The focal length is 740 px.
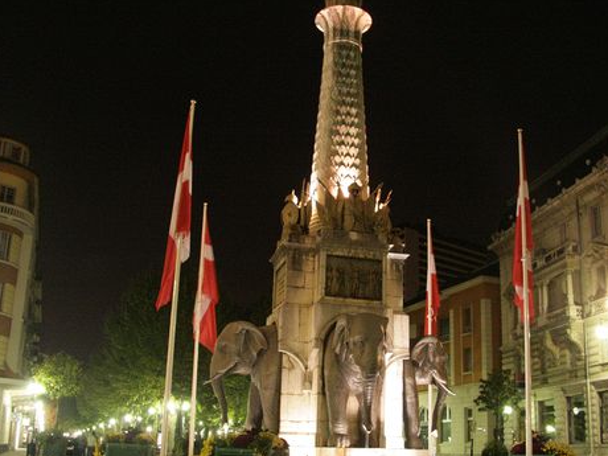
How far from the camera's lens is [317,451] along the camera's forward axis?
17.0m

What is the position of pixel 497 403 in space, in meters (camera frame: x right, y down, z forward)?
(13.24, 12.02, 49.80)

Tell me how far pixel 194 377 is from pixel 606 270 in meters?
34.6

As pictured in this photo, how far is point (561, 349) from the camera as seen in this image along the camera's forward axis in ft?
163

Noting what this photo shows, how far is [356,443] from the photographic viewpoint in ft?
57.2

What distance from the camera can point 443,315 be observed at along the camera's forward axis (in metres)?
65.5

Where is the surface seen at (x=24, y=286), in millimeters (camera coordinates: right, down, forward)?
(-18784, 3934, 50823)

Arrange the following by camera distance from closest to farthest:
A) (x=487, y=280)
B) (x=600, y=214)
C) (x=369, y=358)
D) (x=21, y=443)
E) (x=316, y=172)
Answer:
(x=369, y=358) < (x=316, y=172) < (x=600, y=214) < (x=487, y=280) < (x=21, y=443)

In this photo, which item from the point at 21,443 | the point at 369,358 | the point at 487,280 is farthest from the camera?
the point at 21,443

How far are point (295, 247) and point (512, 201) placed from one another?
143 feet

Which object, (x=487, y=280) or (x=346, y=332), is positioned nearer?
(x=346, y=332)

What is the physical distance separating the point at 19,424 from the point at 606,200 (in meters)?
54.4

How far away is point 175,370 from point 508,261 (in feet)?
92.6

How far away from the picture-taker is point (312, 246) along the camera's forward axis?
62.7 feet

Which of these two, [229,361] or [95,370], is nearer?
[229,361]

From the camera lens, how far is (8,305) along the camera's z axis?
158 ft

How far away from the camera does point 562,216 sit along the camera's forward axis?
51.8 metres

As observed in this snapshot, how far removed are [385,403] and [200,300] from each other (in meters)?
6.07

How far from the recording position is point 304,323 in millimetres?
18463

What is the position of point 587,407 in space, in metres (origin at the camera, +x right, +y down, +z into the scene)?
(17.63, 11.17, 45.01)

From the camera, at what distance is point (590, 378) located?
1793 inches

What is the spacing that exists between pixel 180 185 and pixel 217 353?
14.0ft

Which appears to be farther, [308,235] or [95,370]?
[95,370]
